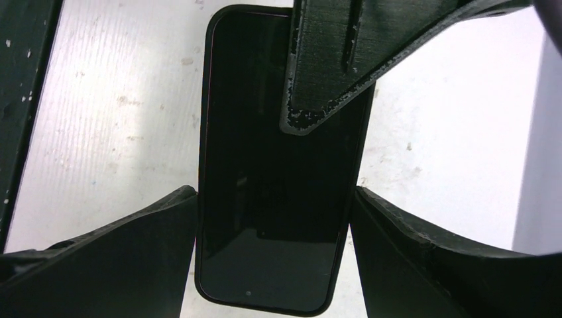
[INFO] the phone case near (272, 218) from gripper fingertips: 1.5 centimeters
